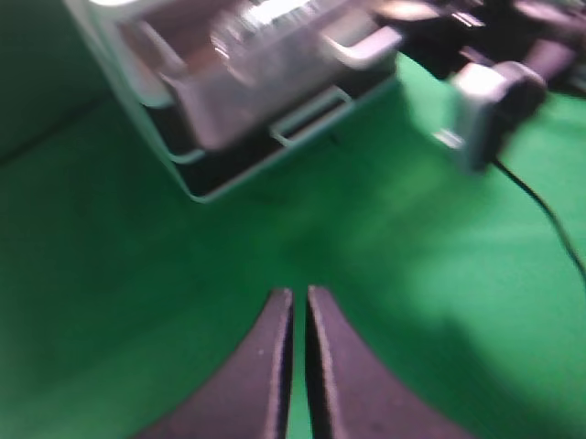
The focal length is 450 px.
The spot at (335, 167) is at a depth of 57.8 cm.
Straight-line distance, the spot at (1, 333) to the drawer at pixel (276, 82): 40.4 cm.
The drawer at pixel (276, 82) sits 46.6 cm from the camera.
